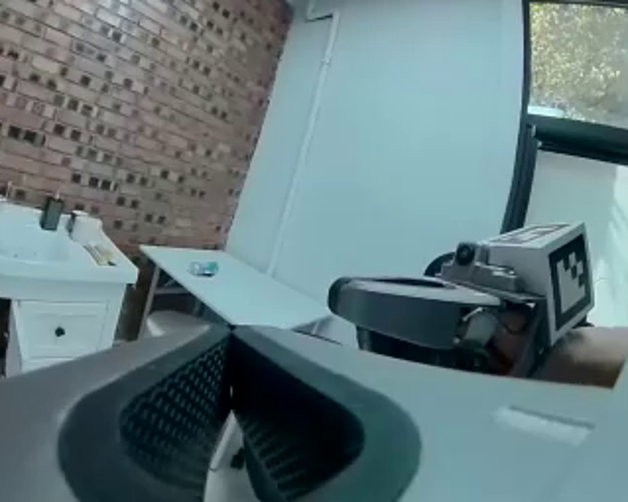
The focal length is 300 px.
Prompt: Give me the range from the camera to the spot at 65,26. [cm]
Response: 67.0

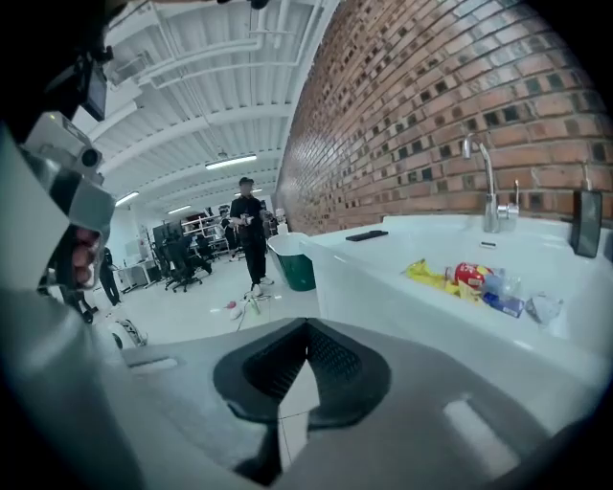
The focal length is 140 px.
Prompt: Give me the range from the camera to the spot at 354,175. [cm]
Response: 89.0

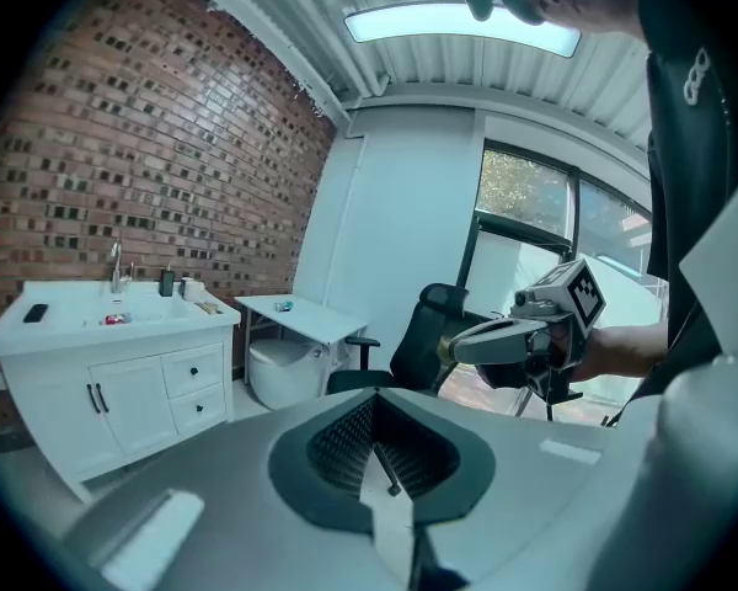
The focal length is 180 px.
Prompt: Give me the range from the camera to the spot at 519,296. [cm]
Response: 20.1

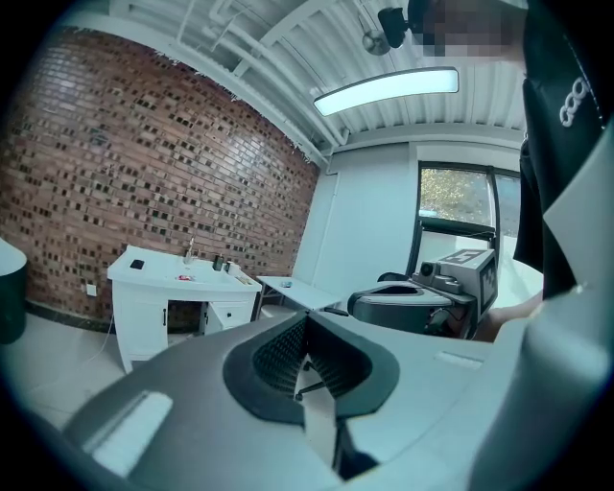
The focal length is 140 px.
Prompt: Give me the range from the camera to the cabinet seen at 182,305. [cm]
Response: 101.5

